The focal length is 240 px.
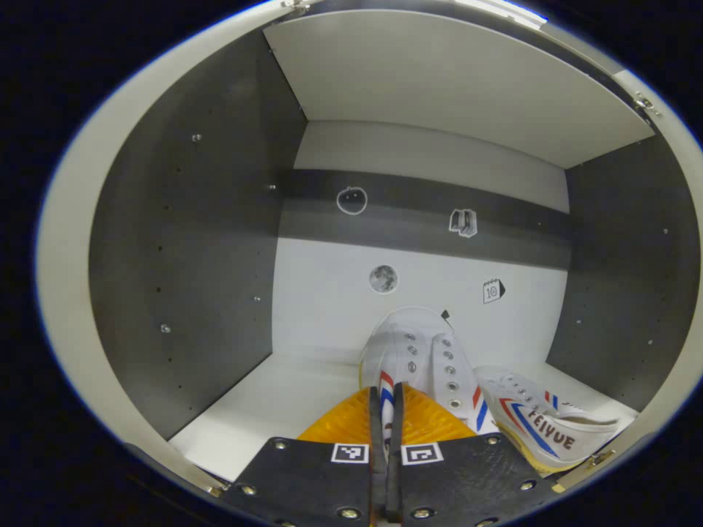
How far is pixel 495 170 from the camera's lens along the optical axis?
0.304 metres

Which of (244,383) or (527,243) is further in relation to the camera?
(527,243)

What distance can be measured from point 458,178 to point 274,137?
0.896ft

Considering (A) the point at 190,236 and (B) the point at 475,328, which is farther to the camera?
(B) the point at 475,328

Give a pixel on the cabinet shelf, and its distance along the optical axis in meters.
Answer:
(267, 406), 0.222 meters

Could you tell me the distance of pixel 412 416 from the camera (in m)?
0.090

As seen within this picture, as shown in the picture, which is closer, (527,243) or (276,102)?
(276,102)

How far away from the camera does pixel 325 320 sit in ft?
1.107

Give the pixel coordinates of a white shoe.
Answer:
(413, 351)

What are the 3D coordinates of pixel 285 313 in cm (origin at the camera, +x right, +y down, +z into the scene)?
(-10.3, 8.6, 34.4)

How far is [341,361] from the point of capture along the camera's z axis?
1.112ft

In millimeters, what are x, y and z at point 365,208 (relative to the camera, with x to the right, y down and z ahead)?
(19, -88, 324)

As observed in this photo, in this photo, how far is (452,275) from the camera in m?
0.318

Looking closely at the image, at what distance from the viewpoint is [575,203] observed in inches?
10.73

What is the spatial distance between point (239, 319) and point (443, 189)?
0.342 meters

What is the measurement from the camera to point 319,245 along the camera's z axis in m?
0.333

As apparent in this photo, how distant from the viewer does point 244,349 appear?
266 mm

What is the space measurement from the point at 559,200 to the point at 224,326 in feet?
1.855

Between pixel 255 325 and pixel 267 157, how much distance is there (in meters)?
0.250
